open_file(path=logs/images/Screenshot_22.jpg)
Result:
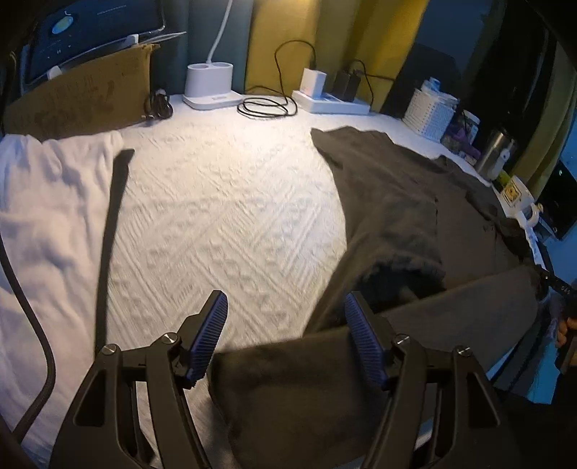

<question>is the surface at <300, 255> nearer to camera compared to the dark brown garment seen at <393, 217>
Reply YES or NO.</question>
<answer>YES</answer>
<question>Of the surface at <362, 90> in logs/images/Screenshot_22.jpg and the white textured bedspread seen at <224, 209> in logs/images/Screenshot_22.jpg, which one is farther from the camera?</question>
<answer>The surface at <362, 90> in logs/images/Screenshot_22.jpg is more distant.</answer>
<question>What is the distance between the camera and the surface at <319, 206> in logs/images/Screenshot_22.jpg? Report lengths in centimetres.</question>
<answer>It's about 21.3 cm away.</answer>
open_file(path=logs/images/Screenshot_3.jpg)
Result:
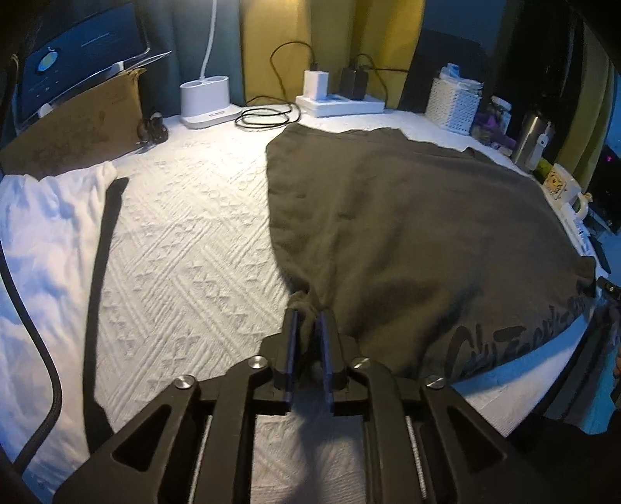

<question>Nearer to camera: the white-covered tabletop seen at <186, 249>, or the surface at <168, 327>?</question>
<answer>It looks like the surface at <168, 327> is nearer.</answer>
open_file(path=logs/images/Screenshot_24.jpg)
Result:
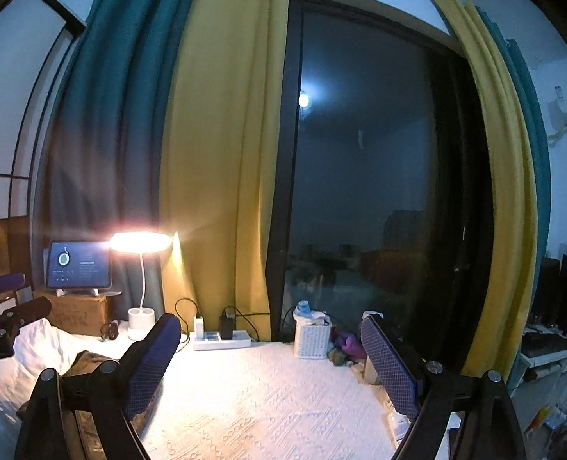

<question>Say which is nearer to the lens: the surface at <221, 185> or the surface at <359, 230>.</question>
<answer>Going with the surface at <221, 185>.</answer>
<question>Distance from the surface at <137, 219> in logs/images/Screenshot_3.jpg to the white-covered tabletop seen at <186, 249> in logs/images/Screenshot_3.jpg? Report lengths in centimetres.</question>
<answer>They're about 7.6 cm apart.</answer>
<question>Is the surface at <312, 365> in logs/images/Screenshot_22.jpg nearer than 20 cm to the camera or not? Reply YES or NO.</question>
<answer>YES</answer>
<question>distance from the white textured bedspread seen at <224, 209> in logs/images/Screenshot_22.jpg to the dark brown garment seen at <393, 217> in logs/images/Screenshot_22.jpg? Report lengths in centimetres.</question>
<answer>approx 16.4 cm</answer>
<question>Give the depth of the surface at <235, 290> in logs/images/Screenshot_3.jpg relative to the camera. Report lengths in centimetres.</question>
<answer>Approximately 15.6 cm.</answer>
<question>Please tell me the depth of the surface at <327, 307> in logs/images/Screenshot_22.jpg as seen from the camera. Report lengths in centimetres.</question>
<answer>13.3 cm.</answer>
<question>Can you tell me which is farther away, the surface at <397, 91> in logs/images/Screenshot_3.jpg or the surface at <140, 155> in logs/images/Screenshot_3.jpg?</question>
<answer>The farther one is the surface at <397, 91> in logs/images/Screenshot_3.jpg.</answer>
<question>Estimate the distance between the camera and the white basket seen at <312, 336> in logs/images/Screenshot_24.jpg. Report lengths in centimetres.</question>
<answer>Depth: 62.4 cm.</answer>
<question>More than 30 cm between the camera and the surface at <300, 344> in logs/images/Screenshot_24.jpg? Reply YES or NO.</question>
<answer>YES</answer>
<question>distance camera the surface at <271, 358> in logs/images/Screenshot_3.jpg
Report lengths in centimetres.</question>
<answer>Looks like 8.2 cm.</answer>
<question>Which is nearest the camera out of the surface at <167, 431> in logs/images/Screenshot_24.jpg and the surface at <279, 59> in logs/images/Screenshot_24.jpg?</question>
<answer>Looks like the surface at <167, 431> in logs/images/Screenshot_24.jpg.</answer>
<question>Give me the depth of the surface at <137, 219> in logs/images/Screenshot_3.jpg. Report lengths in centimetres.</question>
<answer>That's 18.6 cm.</answer>
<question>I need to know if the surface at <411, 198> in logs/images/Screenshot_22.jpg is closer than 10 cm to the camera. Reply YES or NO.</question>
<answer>NO</answer>
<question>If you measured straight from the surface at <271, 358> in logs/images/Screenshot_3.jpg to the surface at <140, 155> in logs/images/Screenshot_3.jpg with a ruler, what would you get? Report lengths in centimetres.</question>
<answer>Close to 34.6 cm.</answer>
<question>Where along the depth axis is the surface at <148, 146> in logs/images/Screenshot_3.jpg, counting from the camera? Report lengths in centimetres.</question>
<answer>It's about 27.6 cm away.</answer>
